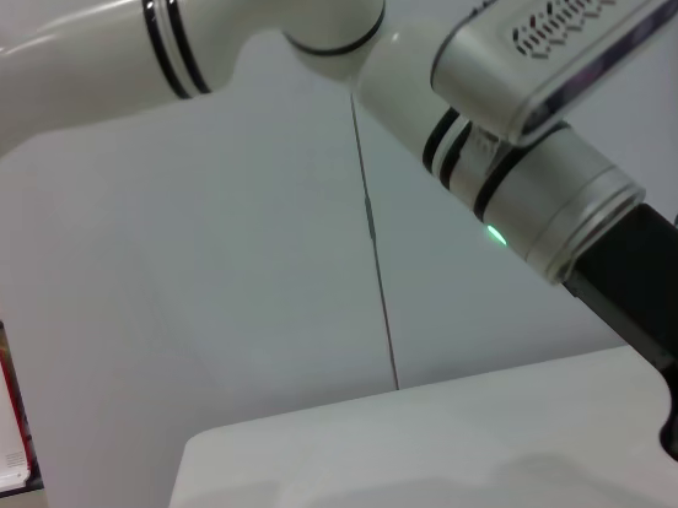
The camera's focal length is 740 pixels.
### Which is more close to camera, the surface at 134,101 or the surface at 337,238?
The nearer one is the surface at 134,101.

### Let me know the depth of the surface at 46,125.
The camera is 399 millimetres from the surface at 46,125.

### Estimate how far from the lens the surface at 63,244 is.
It's about 748 millimetres away.

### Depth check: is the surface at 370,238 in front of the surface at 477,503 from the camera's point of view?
No.

